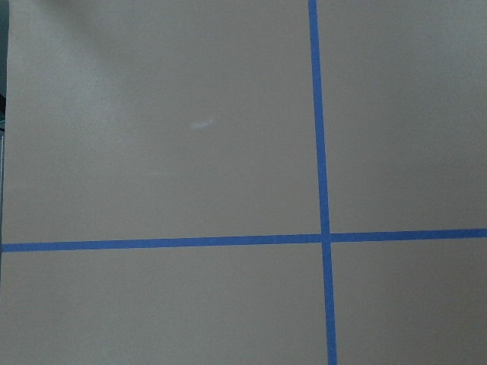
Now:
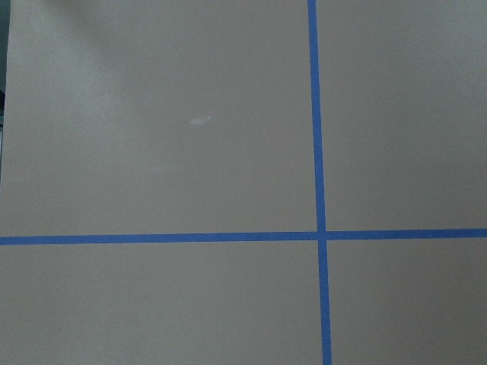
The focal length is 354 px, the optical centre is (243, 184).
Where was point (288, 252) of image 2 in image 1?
[292, 255]
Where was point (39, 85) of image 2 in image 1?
[40, 91]
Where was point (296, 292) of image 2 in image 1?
[301, 295]
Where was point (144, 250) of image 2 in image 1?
[148, 255]
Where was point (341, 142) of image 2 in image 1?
[344, 143]
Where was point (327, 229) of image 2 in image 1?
[331, 231]
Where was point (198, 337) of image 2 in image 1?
[204, 341]
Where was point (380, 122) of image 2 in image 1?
[383, 122]
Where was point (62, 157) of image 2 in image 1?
[64, 162]
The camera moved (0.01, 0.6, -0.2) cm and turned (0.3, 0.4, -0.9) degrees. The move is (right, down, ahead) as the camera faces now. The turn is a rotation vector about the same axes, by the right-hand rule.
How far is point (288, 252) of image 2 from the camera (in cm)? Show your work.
Same point in image 1: (292, 255)
Lens distortion: small
Corrected for the turn = (292, 255) rotated by (-0.3, -0.4, 0.9) degrees = (288, 258)
Disparity in y = 258 - 252 = 6 px, too small to triangulate
Depth by eye: about 40.8 cm
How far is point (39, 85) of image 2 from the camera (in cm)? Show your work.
Same point in image 1: (40, 91)
Lens distortion: small
Corrected for the turn = (40, 91) rotated by (-0.3, -0.4, 0.9) degrees = (38, 89)
Disparity in y = 89 - 85 = 4 px, too small to triangulate
Depth by eye: about 45.4 cm
